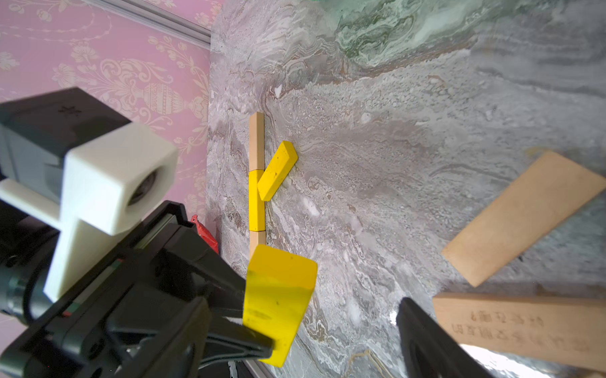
Prompt: How far is the spot at (76, 190) from me, looking through this camera in meters? Return JSON.
Response: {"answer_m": 0.077}

Prompt: What's the camera depth reading for the spot at (185, 87) in meters? Return JSON.
Response: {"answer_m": 0.662}

Prompt: From the camera, how far is the spot at (150, 102) in meters? Return JSON.
Response: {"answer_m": 0.609}

Prompt: the depth at the spot at (211, 95) in meters? Return JSON.
Response: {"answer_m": 0.614}

Prompt: How far away from the viewer does the spot at (510, 348) sit in meters? Return JSON.
Response: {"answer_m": 0.122}

Prompt: So how far away from us is the spot at (156, 112) in this picture in meters? Return JSON.
Response: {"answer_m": 0.617}

Prompt: Quick one: depth of the spot at (379, 22) in meters? Return JSON.
Response: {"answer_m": 0.204}

